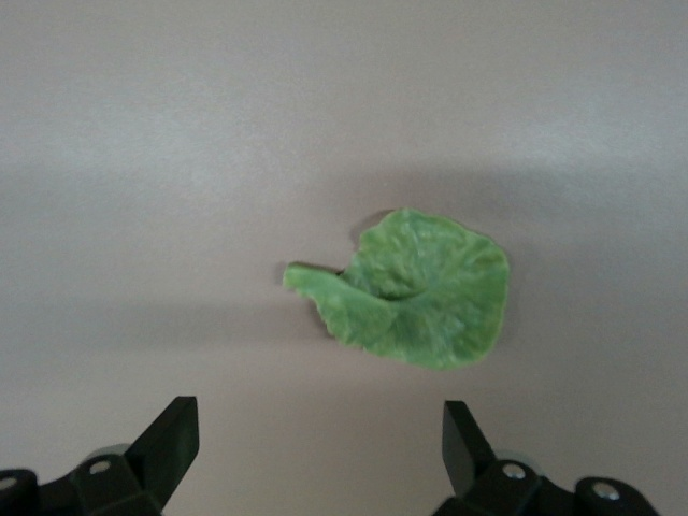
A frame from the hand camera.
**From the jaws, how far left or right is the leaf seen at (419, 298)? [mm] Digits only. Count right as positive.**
+59

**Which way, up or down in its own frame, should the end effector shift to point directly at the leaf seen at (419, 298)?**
up

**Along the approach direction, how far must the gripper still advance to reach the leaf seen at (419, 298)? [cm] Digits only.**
11.8

